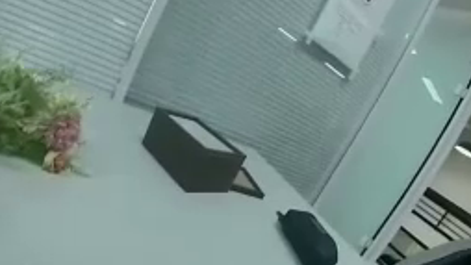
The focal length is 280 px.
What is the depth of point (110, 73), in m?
0.79
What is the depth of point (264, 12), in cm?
93.4
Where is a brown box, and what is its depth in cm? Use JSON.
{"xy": [201, 167], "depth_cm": 51.7}
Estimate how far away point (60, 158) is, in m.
0.36
